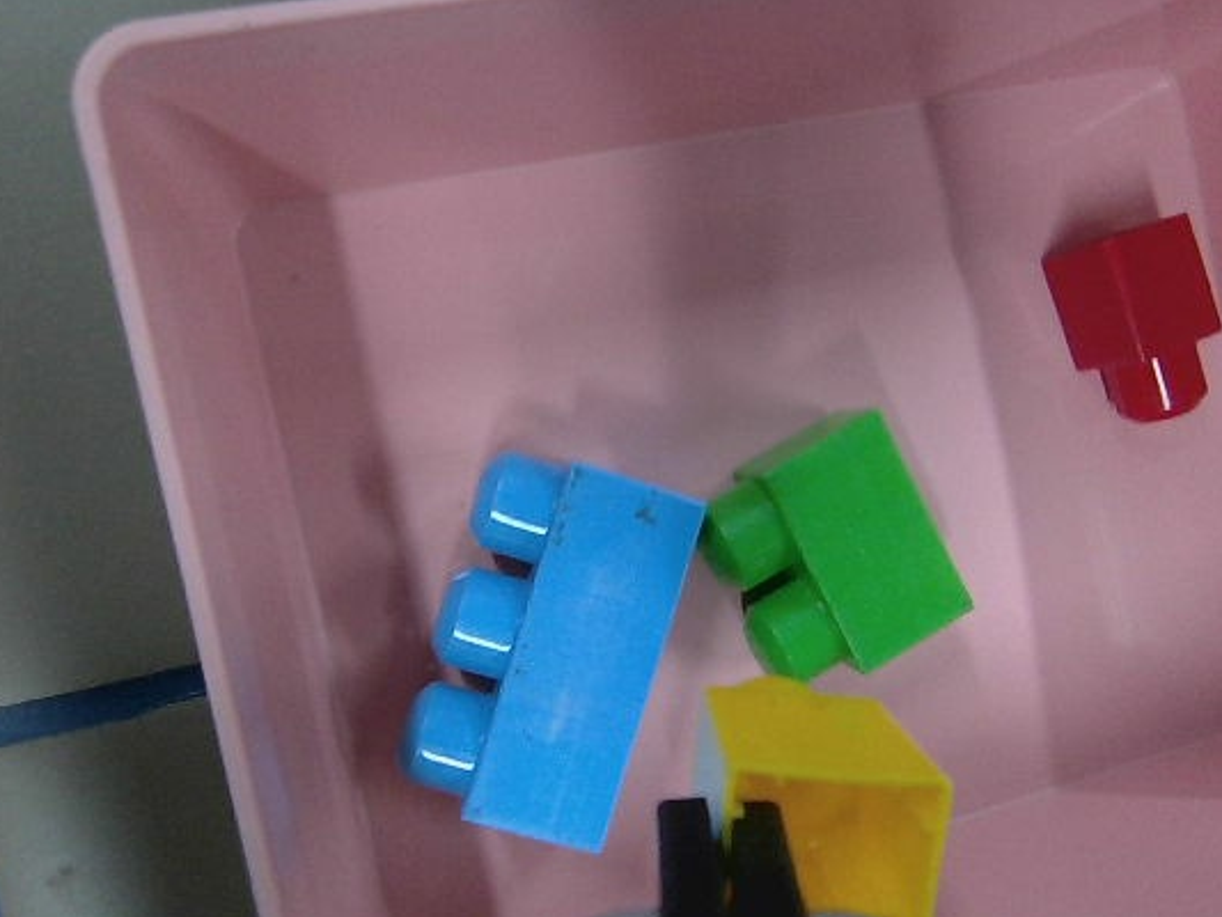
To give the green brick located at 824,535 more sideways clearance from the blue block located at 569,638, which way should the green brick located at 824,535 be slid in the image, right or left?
right

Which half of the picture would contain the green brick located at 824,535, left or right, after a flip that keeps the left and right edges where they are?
right

